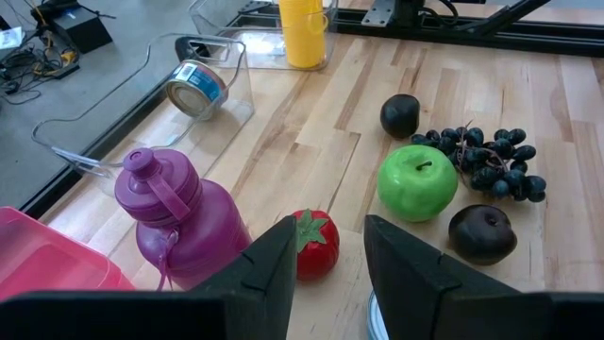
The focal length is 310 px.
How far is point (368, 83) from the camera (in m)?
0.515
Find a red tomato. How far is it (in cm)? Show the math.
Position in the image: (317, 231)
Endpoints: (315, 211), (319, 277)
Size in the image = √((319 - 315)² + (277 - 211)²) = 66 px
Physical size ≈ 6.1 cm
Depth = focal length × physical size / size in the image = 310 × 6.1 / 66 = 28.7 cm
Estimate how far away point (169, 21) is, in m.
2.880
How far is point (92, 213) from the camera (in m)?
0.398
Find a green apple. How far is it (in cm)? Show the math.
Position in the image: (418, 175)
Endpoints: (389, 154), (444, 209)
Size in the image = √((444 - 389)² + (209 - 154)²) = 78 px
Physical size ≈ 7.7 cm
Depth = focal length × physical size / size in the image = 310 × 7.7 / 78 = 30.6 cm
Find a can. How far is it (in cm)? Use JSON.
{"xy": [195, 88], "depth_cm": 43.2}
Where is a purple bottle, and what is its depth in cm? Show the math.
Position in the image: (193, 237)
Endpoints: (137, 231), (224, 189)
Size in the image = √((224 - 137)² + (231 - 189)²) = 97 px
Physical size ≈ 6.4 cm
Depth = focal length × physical size / size in the image = 310 × 6.4 / 97 = 20.5 cm
